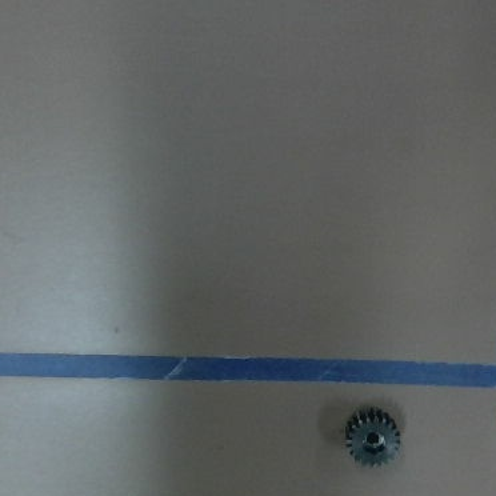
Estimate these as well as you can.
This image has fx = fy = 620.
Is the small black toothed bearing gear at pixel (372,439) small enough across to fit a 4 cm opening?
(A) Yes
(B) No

A

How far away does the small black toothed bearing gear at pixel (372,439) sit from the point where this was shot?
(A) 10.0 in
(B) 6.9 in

A

